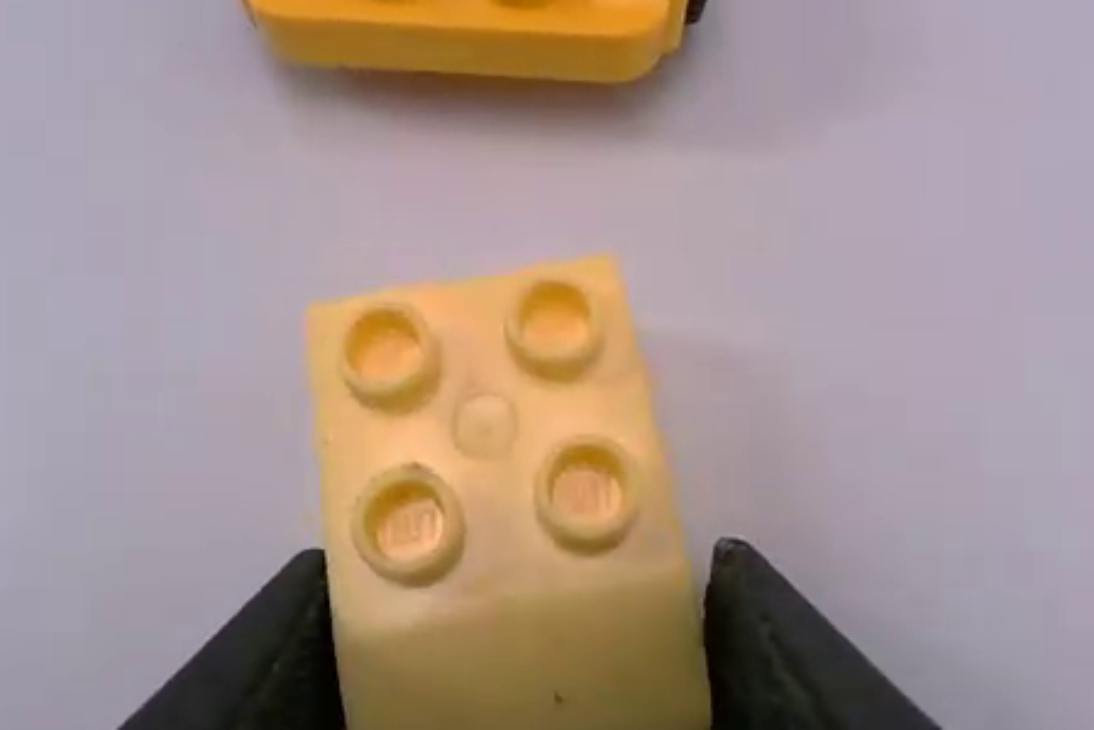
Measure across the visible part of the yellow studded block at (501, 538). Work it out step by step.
True size: about 3.0 cm
Edges: (331, 566), (673, 510)
Size in the image = sqrt((673 - 331)^2 + (566 - 510)^2) = 347 px
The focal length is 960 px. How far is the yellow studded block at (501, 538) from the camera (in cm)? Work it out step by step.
Depth = focal length * true size / size in the image = 960 * 3.0 / 347 = 8.3 cm
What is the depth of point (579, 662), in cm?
8.2
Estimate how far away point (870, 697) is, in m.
0.063
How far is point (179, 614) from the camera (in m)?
0.103
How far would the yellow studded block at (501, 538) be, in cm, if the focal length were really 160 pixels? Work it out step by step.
Depth = focal length * true size / size in the image = 160 * 3.0 / 347 = 1.4 cm
